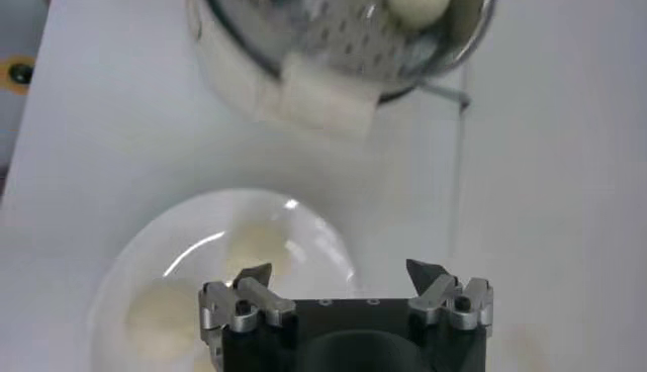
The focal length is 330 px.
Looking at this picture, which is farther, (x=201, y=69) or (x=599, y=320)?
(x=599, y=320)

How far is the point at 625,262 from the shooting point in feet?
2.451

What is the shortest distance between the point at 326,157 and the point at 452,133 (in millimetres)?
243

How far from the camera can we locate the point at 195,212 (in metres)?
0.379

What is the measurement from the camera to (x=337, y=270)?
17.64 inches

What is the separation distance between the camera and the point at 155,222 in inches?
14.10

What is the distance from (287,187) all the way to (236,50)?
0.203 m

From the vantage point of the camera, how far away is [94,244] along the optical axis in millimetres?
358

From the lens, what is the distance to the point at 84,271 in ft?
1.157

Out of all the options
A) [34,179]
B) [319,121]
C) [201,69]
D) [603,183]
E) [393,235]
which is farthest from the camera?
[603,183]

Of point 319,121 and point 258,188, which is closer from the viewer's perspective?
point 319,121

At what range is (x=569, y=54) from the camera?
719 mm

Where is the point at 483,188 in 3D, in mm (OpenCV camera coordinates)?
(280, -6, 590)

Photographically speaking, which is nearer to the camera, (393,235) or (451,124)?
(393,235)

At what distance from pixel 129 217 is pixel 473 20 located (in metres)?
0.419

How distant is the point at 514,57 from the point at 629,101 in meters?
0.399

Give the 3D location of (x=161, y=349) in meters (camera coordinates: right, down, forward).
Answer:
(-0.186, 0.177, 0.372)

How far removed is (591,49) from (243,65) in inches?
33.33

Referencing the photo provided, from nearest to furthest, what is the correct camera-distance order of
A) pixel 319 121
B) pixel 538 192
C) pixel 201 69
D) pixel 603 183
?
pixel 319 121 < pixel 201 69 < pixel 538 192 < pixel 603 183

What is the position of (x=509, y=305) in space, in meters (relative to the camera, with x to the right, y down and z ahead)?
(0.329, 0.204, 0.595)

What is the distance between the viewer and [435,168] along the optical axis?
0.554 metres

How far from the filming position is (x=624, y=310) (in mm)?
733

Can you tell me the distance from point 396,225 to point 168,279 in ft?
1.065
